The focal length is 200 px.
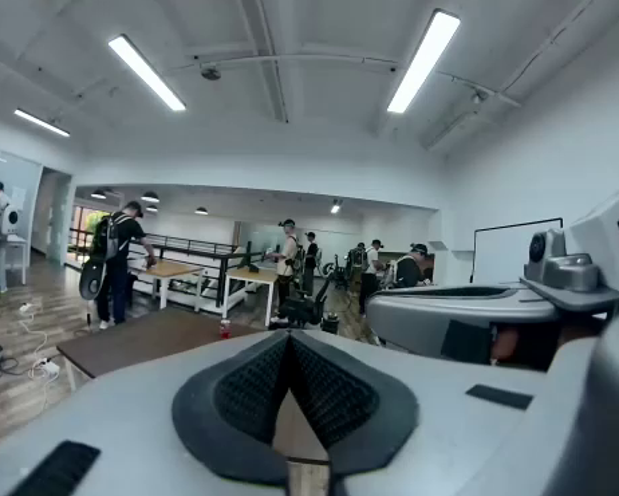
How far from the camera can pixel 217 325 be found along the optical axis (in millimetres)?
1112

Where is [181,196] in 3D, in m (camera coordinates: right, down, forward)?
(-3.526, -1.402, 4.816)

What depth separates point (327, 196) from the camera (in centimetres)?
310.2

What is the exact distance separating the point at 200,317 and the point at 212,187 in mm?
2539

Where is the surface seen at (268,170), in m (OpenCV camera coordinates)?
(-0.635, -1.220, 3.003)

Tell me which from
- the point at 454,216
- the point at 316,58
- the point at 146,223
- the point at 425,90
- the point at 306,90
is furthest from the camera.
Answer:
the point at 146,223

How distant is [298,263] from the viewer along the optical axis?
10.858 feet

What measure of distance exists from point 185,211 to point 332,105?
4526mm

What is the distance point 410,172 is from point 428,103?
3.603 ft

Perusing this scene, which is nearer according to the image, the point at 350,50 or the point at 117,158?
the point at 350,50

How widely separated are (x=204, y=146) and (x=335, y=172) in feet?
7.622

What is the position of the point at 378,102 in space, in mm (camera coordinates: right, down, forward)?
(1030, -2039, 2423)

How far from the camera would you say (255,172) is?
3.003 meters

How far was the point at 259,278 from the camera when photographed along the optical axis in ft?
9.949

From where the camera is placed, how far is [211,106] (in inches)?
108.35

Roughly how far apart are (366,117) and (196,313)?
4.141 metres

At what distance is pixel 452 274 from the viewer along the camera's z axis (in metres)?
2.900

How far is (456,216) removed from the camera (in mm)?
2824

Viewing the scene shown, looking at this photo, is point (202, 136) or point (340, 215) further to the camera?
point (340, 215)

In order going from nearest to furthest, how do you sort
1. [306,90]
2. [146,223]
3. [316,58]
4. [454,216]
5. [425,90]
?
[316,58], [425,90], [306,90], [454,216], [146,223]

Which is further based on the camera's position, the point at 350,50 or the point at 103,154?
the point at 103,154

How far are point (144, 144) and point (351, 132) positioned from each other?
4.018 metres

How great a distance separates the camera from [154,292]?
2962mm
